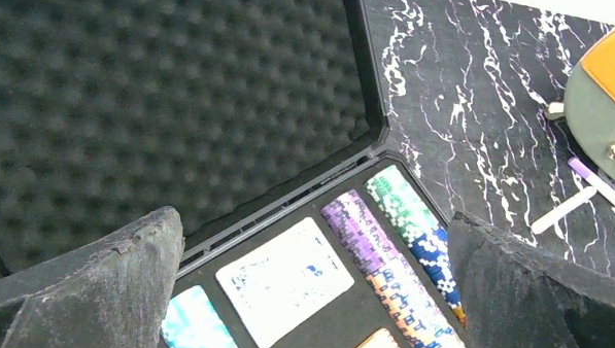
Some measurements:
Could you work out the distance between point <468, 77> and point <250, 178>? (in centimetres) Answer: 35.2
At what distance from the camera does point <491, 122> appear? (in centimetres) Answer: 55.7
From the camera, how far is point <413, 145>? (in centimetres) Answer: 50.7
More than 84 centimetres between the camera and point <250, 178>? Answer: no
